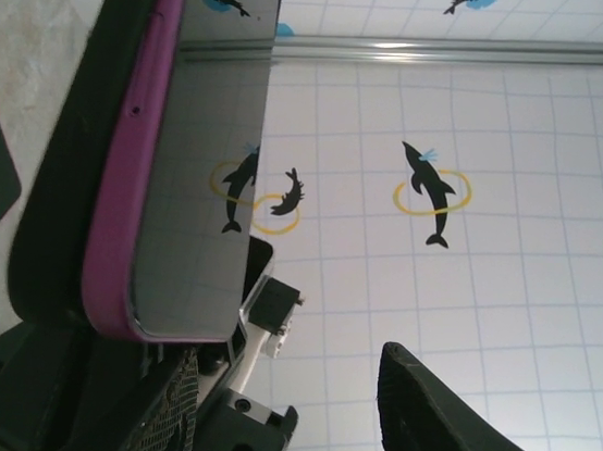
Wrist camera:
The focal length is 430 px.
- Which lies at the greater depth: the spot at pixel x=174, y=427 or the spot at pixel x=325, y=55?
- The spot at pixel x=325, y=55 is further away.
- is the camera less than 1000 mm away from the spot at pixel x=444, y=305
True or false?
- true
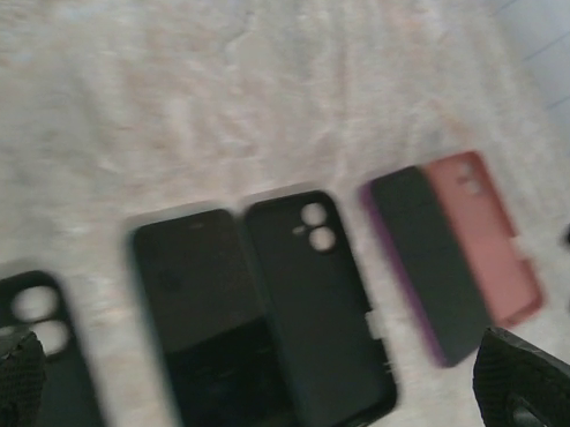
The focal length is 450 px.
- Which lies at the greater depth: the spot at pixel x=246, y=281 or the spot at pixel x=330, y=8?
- The spot at pixel x=330, y=8 is further away.
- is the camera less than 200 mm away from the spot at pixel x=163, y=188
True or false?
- false
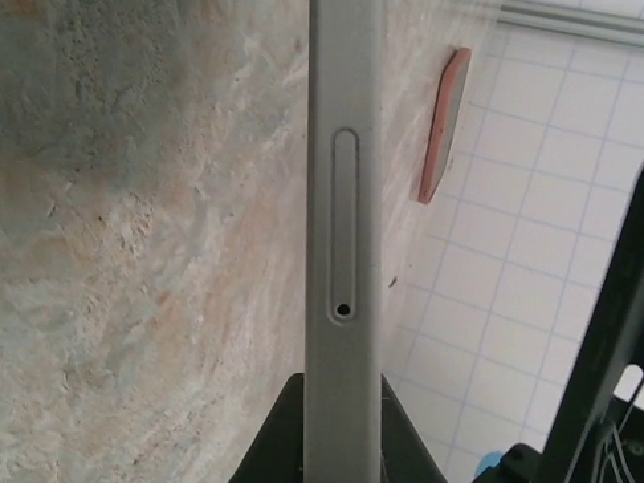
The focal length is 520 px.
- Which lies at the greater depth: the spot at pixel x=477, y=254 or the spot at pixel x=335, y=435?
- The spot at pixel x=477, y=254 is further away.
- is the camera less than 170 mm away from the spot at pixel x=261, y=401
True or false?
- false
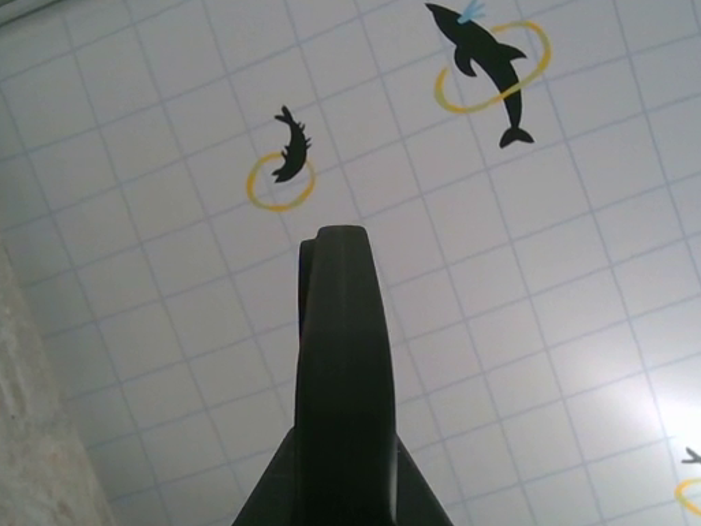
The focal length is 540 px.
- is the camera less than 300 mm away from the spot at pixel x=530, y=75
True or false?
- false
